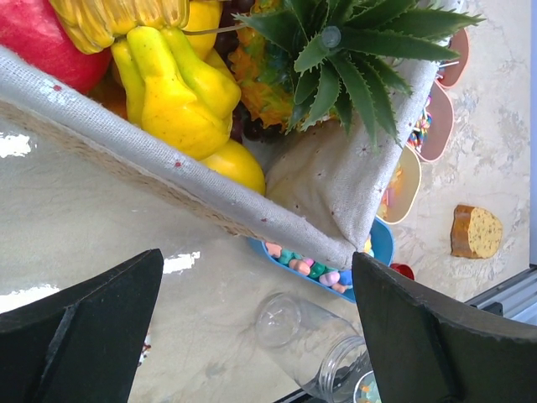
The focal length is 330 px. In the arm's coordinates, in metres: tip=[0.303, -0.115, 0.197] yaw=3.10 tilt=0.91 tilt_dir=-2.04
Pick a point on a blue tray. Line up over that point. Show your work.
Blue tray: at (382, 243)
Going straight down, the gripper lands at: (169, 223)
Offset right in the image ≈ 0.256 m
Offset up in the image ≈ -0.035 m
Image right, in the arm's axes = (cos(yaw), sin(yaw)) = (cos(3.10), sin(3.10)) = (-0.999, 0.042)
Image up, in the arm's axes = (-sin(yaw), cos(yaw)) = (-0.042, -0.999)
Move = offset right × image right + offset up × image up = 0.256 × (-0.999, 0.042) + (-0.035) × (-0.042, -0.999) = (-0.254, 0.046) m
New position = tip + move = (0.303, -0.115) + (-0.254, 0.046) = (0.049, -0.069) m
Distance to move = √((-0.254)² + 0.046²) = 0.258 m
Lined up already (within 0.02 m)? 0.258 ≥ 0.02, so no
